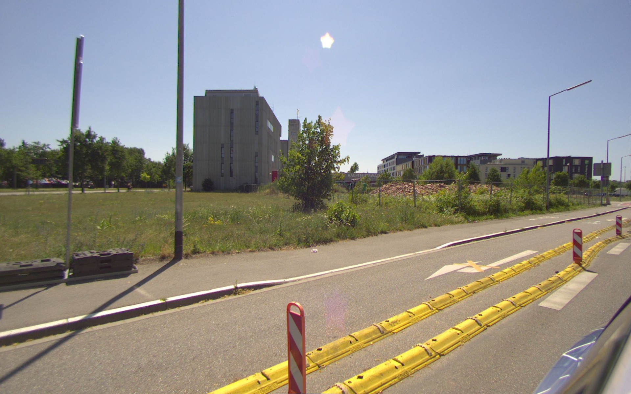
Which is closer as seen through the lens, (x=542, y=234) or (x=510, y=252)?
(x=510, y=252)

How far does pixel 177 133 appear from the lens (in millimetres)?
6355

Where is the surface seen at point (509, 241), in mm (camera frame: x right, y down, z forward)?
(6048, 1431, 9965)

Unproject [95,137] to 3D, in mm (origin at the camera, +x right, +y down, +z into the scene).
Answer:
(-35329, -8777, 53435)

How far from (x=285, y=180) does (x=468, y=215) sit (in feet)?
31.1

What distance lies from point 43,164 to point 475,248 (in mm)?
87363

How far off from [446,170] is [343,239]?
221 feet

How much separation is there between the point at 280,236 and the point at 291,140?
34.3ft

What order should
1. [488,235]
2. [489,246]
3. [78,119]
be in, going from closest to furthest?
[78,119], [489,246], [488,235]

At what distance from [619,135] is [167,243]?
183 feet

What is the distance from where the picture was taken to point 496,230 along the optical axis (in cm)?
1206

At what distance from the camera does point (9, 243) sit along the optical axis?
708cm

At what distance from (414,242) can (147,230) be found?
25.5 ft

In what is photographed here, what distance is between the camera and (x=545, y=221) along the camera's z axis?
16.3m

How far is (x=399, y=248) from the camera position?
851cm

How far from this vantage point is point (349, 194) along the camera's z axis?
26777 mm

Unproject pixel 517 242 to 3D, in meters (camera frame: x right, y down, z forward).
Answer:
(6.21, 1.42, 9.83)

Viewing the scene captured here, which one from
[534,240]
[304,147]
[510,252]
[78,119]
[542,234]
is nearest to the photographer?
[78,119]

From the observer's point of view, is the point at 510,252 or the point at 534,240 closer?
the point at 510,252

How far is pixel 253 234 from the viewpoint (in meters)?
9.15

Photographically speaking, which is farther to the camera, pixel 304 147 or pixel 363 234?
pixel 304 147

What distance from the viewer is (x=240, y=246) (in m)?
7.61

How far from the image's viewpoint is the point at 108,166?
60.8 meters
